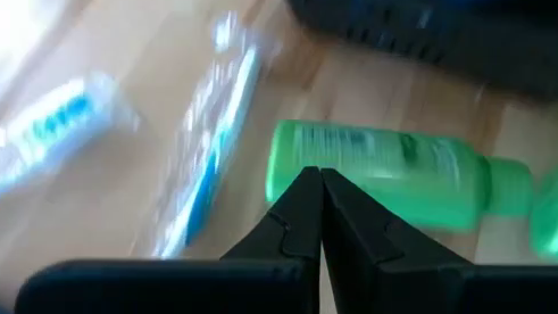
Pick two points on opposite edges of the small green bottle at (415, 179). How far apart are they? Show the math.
Actual span ~ 10.0 cm
Opposite edges: (270, 159), (531, 195)
Span in the image = sqrt((531 - 270)**2 + (195 - 159)**2) = 263 px
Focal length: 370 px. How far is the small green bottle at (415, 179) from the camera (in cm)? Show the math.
Distance from the camera = focal length * actual span / span in the image = 370 * 10.0 / 263 = 14.1 cm
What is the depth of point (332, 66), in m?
0.184
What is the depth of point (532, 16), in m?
0.191
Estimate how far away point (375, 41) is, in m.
0.173
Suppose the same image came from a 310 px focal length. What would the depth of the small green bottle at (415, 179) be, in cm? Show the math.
Distance from the camera = focal length * actual span / span in the image = 310 * 10.0 / 263 = 11.8 cm
